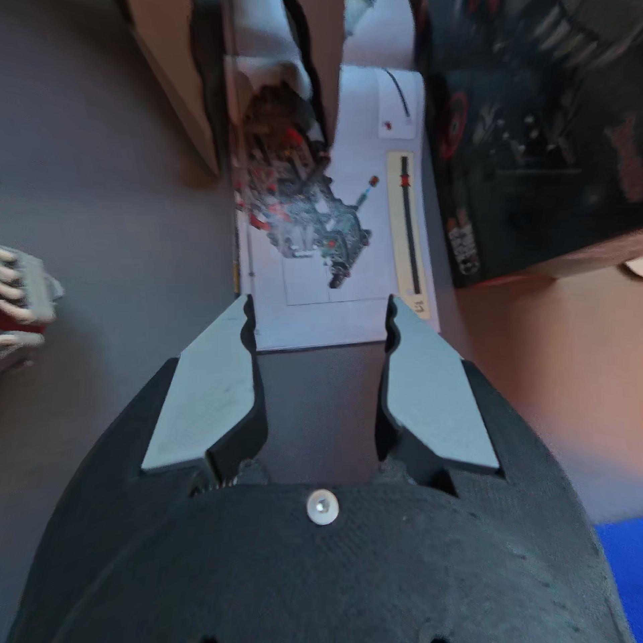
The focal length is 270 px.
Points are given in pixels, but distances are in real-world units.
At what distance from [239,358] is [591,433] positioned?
258mm

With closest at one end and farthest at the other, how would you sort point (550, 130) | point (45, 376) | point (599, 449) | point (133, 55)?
point (550, 130) → point (45, 376) → point (133, 55) → point (599, 449)

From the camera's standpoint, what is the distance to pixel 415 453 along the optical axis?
64mm

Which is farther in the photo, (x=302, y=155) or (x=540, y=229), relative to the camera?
(x=302, y=155)

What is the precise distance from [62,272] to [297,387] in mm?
144

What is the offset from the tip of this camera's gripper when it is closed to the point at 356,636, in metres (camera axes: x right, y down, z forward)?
(0.005, 0.057, -0.116)

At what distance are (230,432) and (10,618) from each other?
0.179m

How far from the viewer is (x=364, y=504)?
0.050 metres

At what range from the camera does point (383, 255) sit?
182 millimetres

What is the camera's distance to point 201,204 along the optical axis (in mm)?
164

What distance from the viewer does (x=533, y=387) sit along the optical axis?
19.2cm

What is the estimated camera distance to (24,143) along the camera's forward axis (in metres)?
0.150

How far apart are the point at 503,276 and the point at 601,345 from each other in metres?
0.131

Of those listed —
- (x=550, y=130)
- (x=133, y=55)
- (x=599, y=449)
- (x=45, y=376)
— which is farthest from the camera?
(x=599, y=449)

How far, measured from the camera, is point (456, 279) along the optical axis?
0.185 m

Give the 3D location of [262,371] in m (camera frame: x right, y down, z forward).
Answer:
(-0.035, 0.030, 0.161)

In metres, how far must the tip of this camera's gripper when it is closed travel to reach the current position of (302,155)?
0.094

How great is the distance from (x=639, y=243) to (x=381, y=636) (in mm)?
162

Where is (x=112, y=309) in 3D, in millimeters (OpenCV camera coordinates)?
(-116, -6, 150)

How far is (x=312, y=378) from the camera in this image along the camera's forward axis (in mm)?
166

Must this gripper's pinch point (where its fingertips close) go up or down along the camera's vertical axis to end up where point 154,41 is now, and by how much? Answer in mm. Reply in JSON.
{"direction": "up", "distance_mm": 106}

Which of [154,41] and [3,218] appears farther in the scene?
[3,218]

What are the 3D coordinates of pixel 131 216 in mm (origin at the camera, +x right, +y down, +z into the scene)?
(-110, -61, 157)

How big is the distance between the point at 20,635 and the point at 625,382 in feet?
1.060

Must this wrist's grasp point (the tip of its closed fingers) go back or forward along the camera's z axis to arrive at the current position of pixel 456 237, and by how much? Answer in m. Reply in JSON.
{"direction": "forward", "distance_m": 0.026}

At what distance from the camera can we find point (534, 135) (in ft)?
0.400
